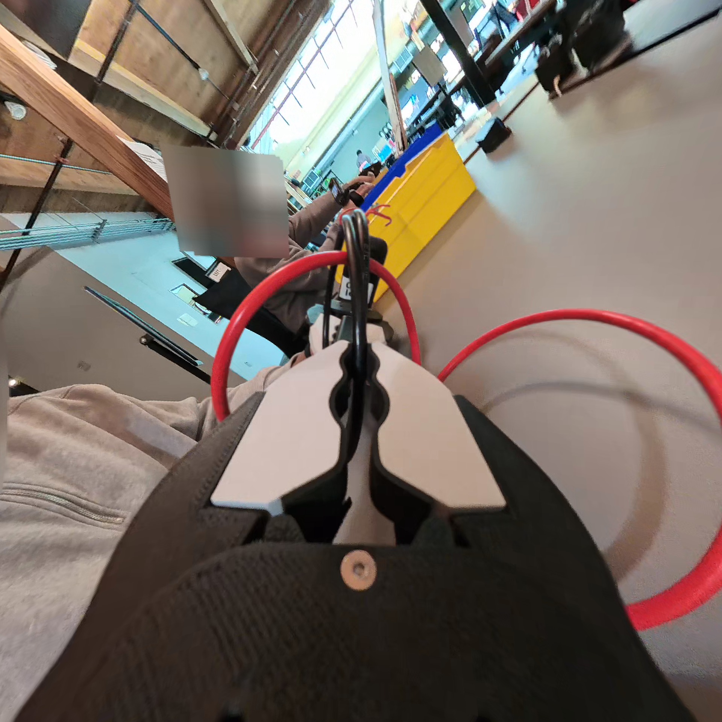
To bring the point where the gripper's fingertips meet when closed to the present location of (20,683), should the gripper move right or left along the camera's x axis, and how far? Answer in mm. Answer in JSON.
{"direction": "left", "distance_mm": 208}

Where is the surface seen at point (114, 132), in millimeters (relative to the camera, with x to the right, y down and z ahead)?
(-1286, -1193, 1582)

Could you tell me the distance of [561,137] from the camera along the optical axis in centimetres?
39.6

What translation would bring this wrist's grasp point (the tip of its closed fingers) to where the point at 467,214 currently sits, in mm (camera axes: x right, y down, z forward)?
(172, -228, 341)

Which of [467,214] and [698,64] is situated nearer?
[698,64]

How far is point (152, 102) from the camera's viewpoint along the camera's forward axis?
352.0 centimetres

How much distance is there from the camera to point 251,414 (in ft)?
0.286

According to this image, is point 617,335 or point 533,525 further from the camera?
point 617,335

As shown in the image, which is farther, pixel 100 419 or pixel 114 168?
pixel 114 168

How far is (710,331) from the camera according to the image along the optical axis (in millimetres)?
139

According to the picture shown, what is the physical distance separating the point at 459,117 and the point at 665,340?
5205 millimetres

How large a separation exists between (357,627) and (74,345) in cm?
524.0

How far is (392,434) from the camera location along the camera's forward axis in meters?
0.082

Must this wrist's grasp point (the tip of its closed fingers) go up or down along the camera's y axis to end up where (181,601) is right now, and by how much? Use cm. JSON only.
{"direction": "down", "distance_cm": 4.4}

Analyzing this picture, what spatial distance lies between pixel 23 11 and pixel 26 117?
1954mm

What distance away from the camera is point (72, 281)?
355.2 centimetres

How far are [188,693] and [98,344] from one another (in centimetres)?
505.7

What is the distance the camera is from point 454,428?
0.276ft

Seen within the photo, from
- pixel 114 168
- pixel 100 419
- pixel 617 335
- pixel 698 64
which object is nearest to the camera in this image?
pixel 617 335

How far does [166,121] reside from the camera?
14.380 ft

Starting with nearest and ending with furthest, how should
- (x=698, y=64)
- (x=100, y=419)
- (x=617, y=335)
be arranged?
1. (x=617, y=335)
2. (x=698, y=64)
3. (x=100, y=419)

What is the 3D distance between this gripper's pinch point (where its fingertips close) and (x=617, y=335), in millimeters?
148

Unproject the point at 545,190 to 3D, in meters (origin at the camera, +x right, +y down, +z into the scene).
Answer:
(0.206, -0.190, 0.338)

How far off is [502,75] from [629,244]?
3.556 meters

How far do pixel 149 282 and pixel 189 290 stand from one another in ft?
2.097

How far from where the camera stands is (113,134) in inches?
60.90

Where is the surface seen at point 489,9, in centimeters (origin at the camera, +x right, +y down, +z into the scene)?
(156.9, -430.6, 371.2)
